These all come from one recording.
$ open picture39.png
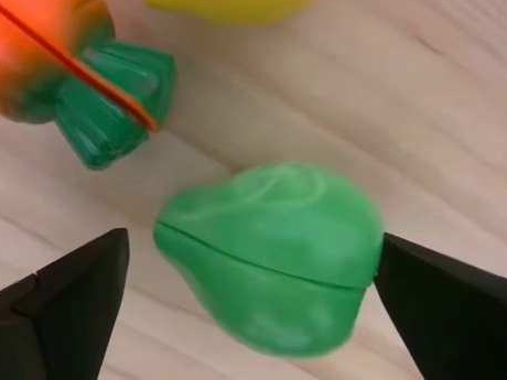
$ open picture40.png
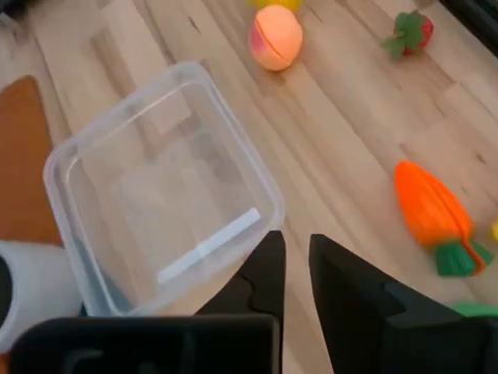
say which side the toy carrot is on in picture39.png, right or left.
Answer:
left
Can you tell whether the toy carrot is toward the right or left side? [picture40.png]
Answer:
right
